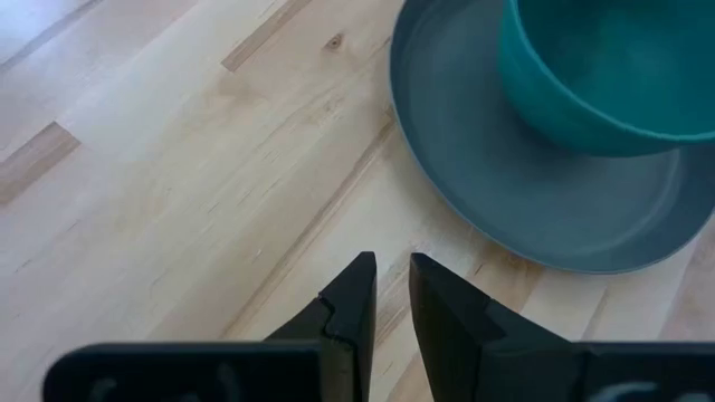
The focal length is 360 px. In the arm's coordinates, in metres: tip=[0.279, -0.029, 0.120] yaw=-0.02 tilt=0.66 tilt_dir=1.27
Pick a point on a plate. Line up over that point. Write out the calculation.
Plate: pixel (536, 212)
Going straight down, the gripper lands at: (335, 289)
Offset right in the image ≈ 0.141 m
Offset up in the image ≈ 0.054 m
Image right, in the arm's axes = (cos(yaw), sin(yaw)) = (cos(-0.02), sin(-0.02)) = (1.000, -0.020)
Image up, in the arm's axes = (-sin(yaw), cos(yaw)) = (0.020, 1.000)
Move = offset right * image right + offset up * image up = 0.141 * (1.000, -0.020) + 0.054 * (0.020, 1.000) = (0.142, 0.051) m
New position = tip + move = (0.279, -0.029) + (0.142, 0.051) = (0.421, 0.022) m
Length of the move = sqrt(0.142^2 + 0.051^2) = 0.151 m
Already lined up (within 0.02 m)? 0.151 >= 0.02, so no
